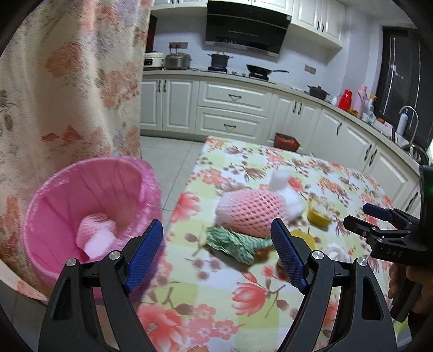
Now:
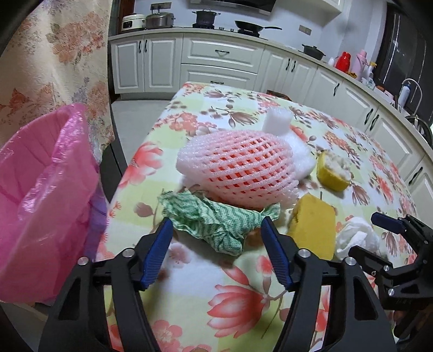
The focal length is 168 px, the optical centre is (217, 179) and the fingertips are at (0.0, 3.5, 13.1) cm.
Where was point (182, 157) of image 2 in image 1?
[219, 207]
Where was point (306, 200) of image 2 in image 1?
[293, 233]
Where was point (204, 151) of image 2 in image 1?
[232, 204]
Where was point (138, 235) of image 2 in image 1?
[189, 253]
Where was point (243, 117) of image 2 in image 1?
[255, 172]
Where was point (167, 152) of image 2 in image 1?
[203, 200]
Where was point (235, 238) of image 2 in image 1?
[250, 253]
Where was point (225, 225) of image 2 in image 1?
[244, 245]
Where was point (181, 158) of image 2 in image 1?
[219, 207]
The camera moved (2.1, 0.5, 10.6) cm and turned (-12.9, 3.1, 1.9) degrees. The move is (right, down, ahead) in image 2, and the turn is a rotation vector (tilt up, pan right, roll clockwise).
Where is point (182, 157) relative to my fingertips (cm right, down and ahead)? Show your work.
Match in image 1: (219, 207)
Lens distortion: small
With the camera's turn undone = (219, 207) rotated by (12.9, -3.1, -1.9) degrees = (210, 169)
Disparity in x = 210 − 182 = 28 px
Pixels from centre = 210 − 217 = -7 px
Depth = (focal length × move right − pixels from centre × move ahead) / disparity = (168 × 2.1 − (-7) × 10.6) / 28 = (352.8 − (-74.2)) / 28 = 427 / 28 = 15.2 cm
Right of the camera ≈ -3.3 cm
Down from the camera ≈ -2.1 cm
Offset = (right, down, depth) − fingertips = (-3.3, -2.1, 15.2) − (0.0, 3.5, 13.1) = (-3.3, -5.6, 2.1) cm
Between the fingers? no
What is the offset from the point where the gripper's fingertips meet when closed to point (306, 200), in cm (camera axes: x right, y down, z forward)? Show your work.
Match in image 1: (293, 233)
Lens distortion: too large to triangulate
Depth ≈ 15.0 cm
Right of the camera ≈ 8.9 cm
Down from the camera ≈ 2.1 cm
Offset = (right, down, depth) − fingertips = (8.9, 2.1, 15.0) − (0.0, 3.5, 13.1) = (8.9, -1.4, 1.9) cm
Between the fingers? no
